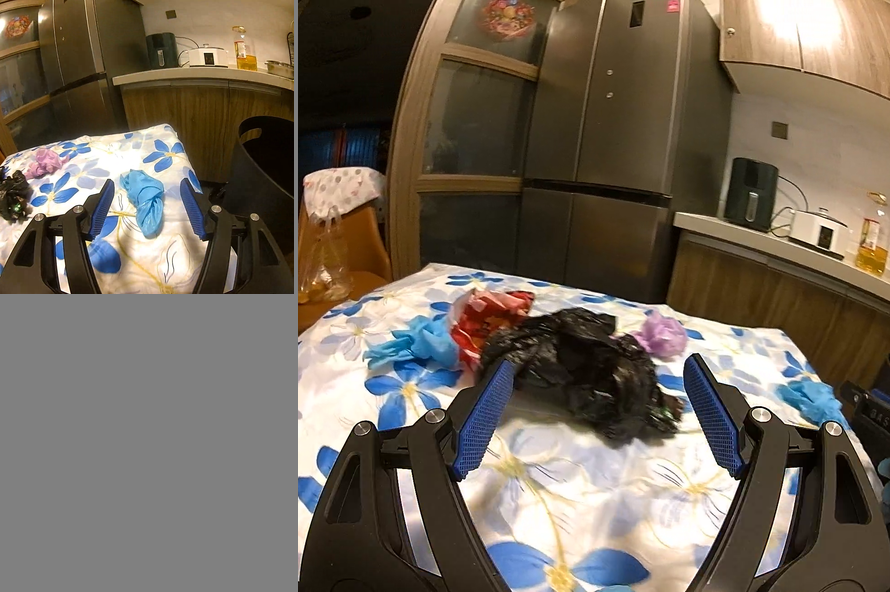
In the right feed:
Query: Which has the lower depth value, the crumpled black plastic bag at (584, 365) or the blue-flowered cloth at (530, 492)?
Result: the blue-flowered cloth
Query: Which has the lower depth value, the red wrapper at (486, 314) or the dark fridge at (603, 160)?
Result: the red wrapper
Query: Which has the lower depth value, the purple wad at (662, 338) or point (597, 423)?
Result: point (597, 423)
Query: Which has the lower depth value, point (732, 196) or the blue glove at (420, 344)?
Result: the blue glove at (420, 344)
